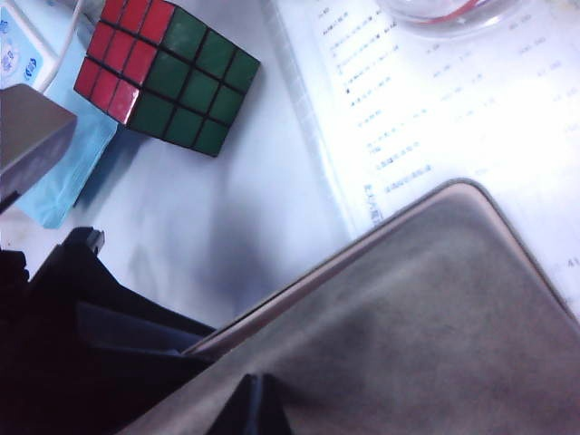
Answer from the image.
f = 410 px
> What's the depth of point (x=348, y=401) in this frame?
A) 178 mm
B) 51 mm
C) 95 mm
C
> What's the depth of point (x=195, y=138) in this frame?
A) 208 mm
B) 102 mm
A
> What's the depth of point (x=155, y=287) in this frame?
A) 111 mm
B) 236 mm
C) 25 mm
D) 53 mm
B
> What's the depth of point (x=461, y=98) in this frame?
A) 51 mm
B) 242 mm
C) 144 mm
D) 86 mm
C
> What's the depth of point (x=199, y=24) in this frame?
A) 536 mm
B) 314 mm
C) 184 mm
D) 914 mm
C
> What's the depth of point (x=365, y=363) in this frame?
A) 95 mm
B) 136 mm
A
